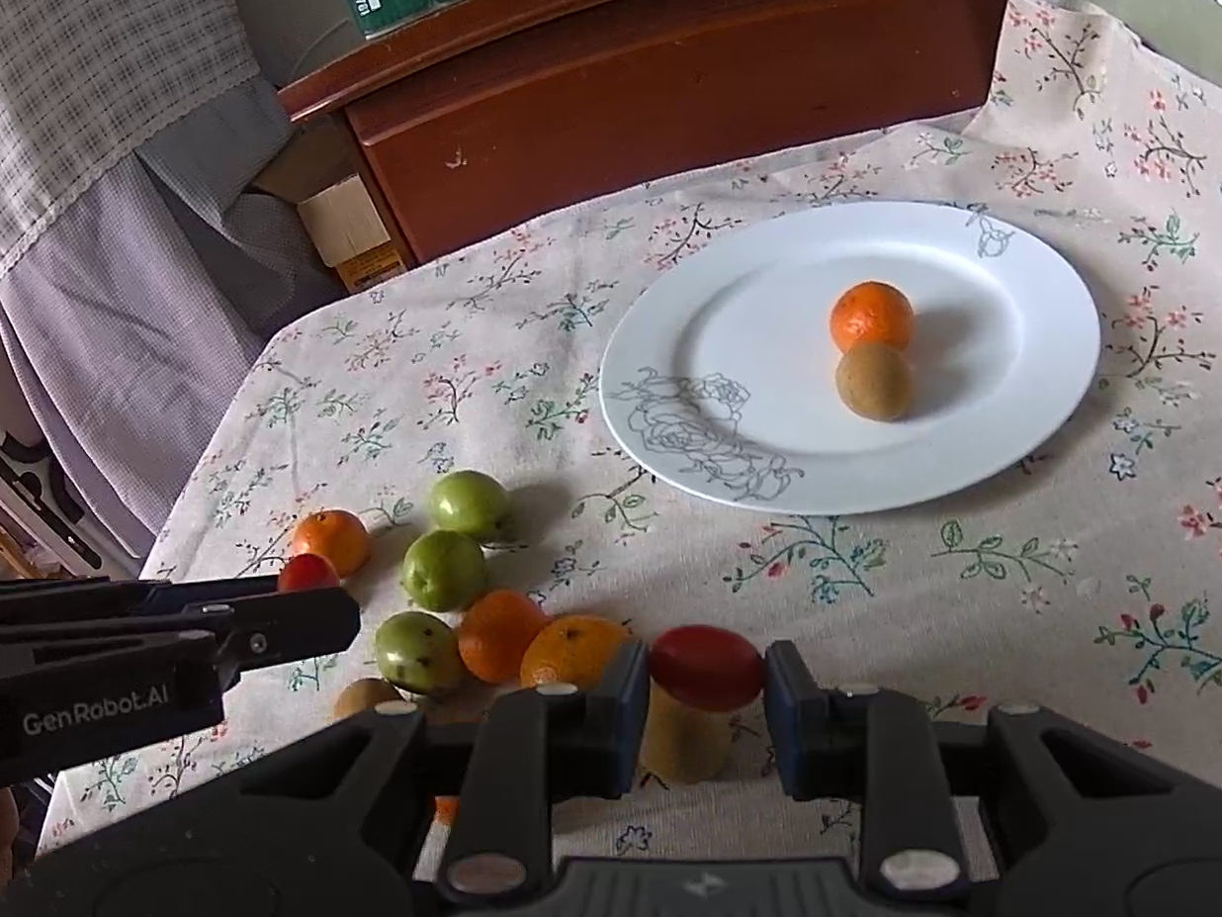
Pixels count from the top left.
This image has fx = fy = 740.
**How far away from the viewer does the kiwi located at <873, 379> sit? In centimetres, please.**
~24.8cm

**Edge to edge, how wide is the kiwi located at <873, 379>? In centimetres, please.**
~2.7cm

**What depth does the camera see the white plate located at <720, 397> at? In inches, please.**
~11.6in

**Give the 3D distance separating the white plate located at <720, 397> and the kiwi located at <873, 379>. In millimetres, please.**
~69mm

